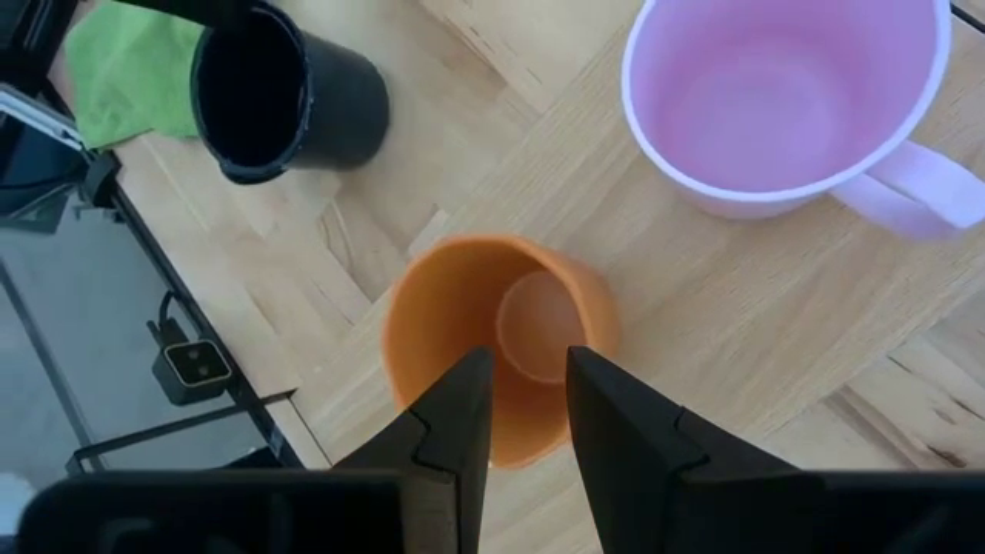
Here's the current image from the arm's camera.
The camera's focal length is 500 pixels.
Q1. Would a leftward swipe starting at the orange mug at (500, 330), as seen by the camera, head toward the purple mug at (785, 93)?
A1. no

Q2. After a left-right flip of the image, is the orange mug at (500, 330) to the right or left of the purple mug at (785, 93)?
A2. right

